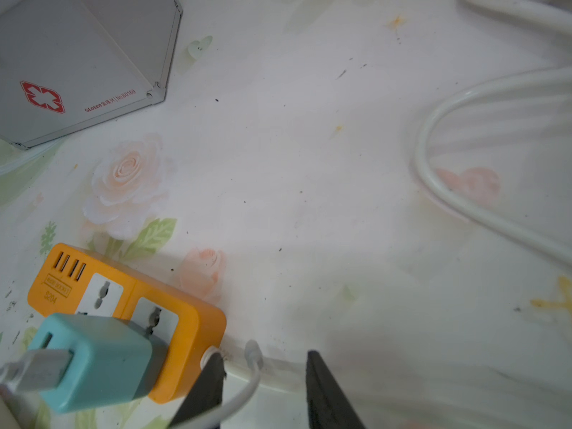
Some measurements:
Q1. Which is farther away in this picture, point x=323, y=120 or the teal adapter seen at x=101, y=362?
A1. Point x=323, y=120.

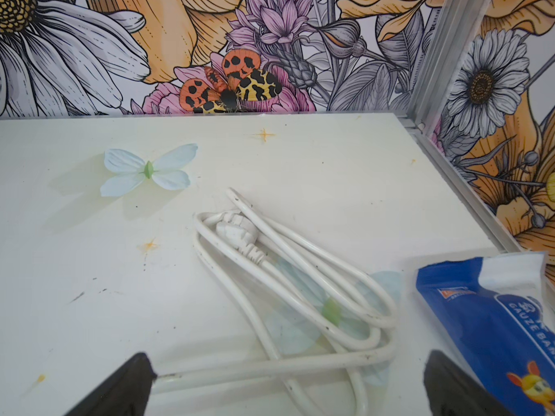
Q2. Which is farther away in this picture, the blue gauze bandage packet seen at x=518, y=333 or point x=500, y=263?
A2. Point x=500, y=263.

